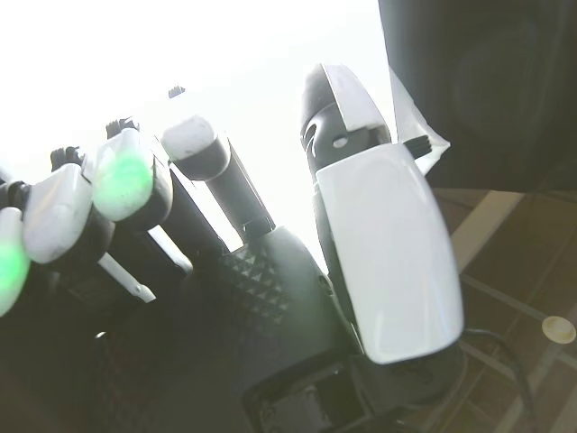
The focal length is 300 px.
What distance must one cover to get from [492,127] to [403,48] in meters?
0.353

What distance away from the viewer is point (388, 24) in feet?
1.567

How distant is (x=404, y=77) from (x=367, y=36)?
14.3cm

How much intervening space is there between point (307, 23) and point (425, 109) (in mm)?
345

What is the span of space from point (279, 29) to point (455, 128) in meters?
0.491

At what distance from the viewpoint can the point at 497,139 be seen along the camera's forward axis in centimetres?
74.3

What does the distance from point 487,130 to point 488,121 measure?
2.4cm

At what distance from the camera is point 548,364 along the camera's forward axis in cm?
174.8

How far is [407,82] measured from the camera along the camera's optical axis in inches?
22.79

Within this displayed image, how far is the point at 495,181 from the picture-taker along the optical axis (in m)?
0.876

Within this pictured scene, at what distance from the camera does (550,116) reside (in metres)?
0.713

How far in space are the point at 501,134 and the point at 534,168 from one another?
0.644ft

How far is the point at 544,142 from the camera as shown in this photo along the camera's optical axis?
30.21 inches

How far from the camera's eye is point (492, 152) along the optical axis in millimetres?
774

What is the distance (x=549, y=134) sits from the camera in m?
0.750

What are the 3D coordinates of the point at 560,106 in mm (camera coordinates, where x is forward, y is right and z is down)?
(694, 626, -328)

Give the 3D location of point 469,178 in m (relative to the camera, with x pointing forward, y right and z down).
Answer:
(0.870, 0.502, -0.193)

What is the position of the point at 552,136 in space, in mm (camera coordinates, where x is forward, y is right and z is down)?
(753, 658, -278)
